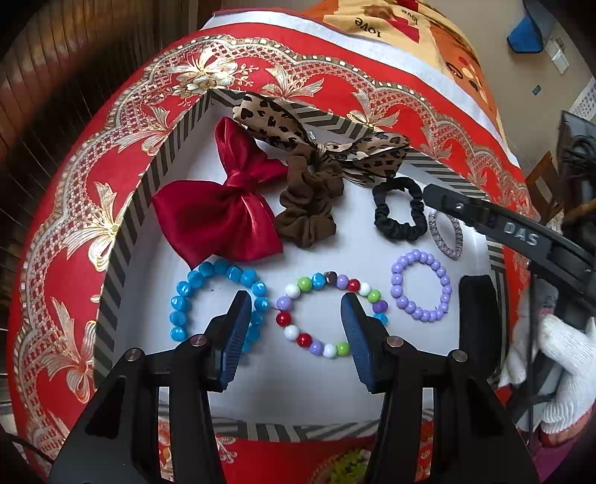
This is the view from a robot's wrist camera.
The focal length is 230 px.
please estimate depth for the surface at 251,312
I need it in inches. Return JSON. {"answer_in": 5.2}
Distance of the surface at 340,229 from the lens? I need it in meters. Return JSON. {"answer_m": 0.172}
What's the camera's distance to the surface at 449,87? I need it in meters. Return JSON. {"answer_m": 0.257}
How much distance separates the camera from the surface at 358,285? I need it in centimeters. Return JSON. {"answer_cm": 15.2}
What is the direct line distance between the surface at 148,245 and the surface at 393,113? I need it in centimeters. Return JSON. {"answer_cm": 30.4}
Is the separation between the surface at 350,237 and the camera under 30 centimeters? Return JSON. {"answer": true}
